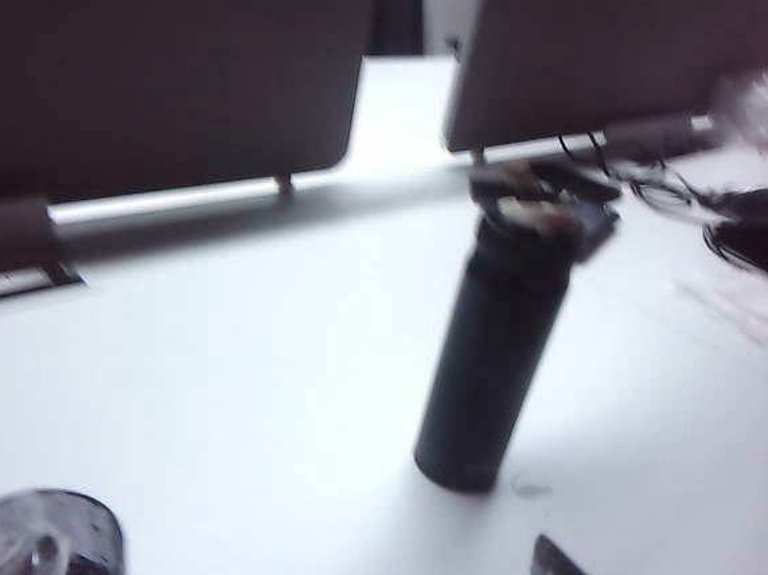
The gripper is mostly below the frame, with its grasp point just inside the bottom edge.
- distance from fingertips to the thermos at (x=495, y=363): 30.4 cm
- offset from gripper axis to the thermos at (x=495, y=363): right 9.8 cm / down 13.2 cm
